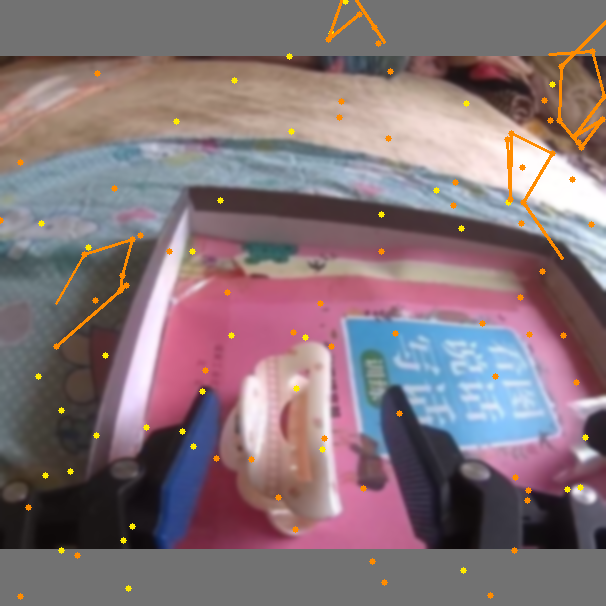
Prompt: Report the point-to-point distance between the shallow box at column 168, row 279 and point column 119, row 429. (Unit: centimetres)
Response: 9.6 cm.

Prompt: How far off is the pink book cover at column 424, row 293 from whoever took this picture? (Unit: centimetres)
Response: 24.2 cm.

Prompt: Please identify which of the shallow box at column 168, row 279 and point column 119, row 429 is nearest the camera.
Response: Point column 119, row 429.

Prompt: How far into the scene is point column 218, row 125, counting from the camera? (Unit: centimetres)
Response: 42.3 cm.

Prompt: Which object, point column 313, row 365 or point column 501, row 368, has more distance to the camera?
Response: Point column 501, row 368.

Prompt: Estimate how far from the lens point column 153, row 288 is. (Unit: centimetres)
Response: 17.0 cm.

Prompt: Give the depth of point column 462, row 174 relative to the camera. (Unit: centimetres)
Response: 46.0 cm.

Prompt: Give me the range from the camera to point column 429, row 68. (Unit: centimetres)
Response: 129.6 cm.

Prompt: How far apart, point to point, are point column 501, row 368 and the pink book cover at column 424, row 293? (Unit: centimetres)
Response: 7.2 cm.

